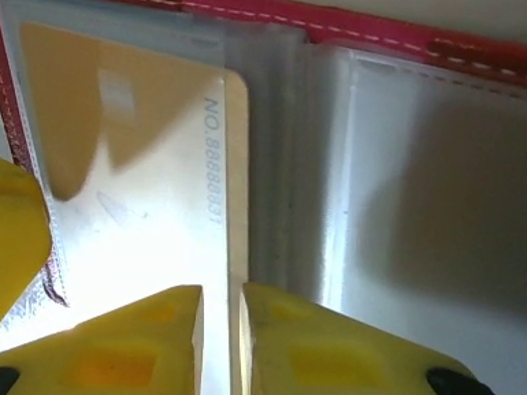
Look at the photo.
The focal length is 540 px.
If the camera pans left, does the card holder near (444,186) leave the frame earlier or later than whatever is at the centre right now?
1. earlier
2. later
1
Ignoring the half of the frame that the tan credit card near (143,129) is missing from, which half remains to look at, left or right?
1. left
2. right
1
